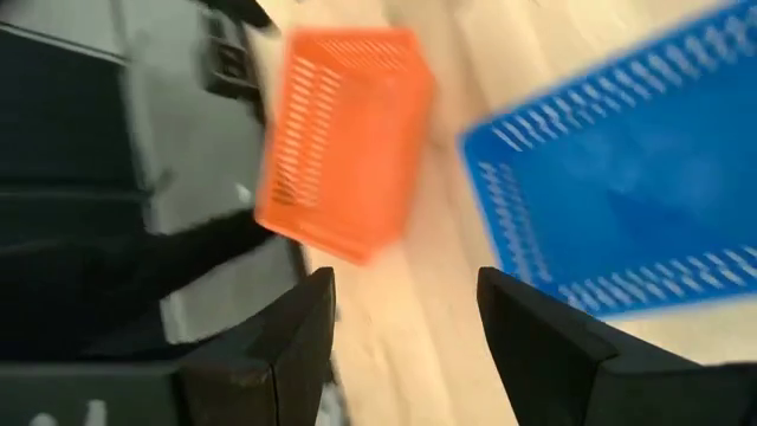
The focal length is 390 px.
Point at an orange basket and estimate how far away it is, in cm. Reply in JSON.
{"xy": [343, 149], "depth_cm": 33.4}
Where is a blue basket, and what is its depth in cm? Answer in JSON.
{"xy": [613, 166], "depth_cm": 22.2}
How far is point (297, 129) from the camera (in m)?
0.320
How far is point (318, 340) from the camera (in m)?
0.084
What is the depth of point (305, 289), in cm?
8.9
